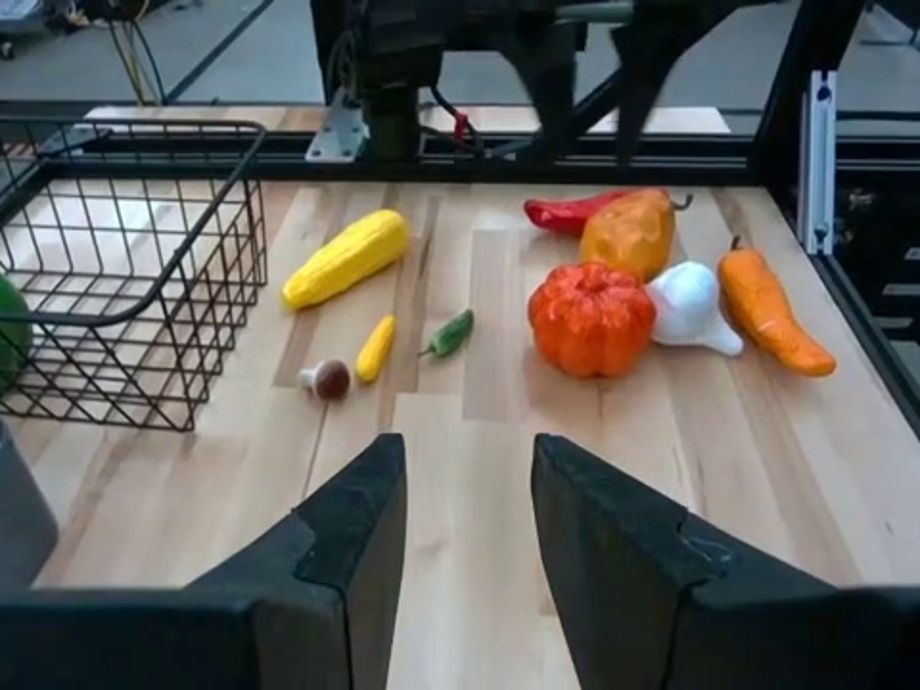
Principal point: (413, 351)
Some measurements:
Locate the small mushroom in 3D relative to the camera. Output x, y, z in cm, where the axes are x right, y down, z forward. (-5.5, 1.7, 40.0)
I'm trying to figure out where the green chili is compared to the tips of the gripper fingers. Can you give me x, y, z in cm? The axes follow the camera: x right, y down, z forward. (1.4, -3.2, 32.7)
